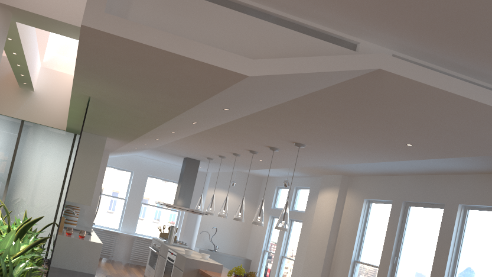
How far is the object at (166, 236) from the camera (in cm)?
1067.0
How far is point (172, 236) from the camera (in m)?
9.710
